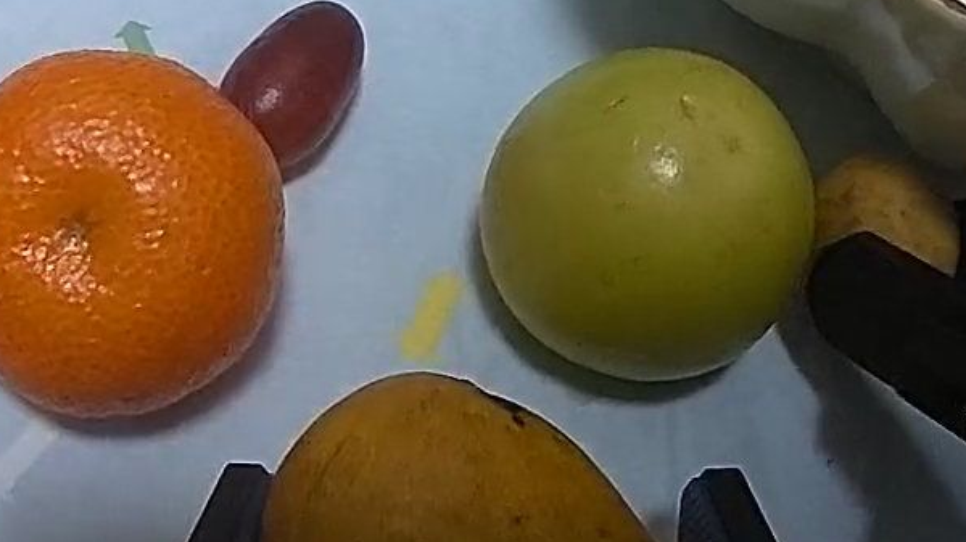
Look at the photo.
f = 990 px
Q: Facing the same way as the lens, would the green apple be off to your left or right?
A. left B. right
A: B.
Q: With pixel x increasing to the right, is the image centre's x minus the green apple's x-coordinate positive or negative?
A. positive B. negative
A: B.
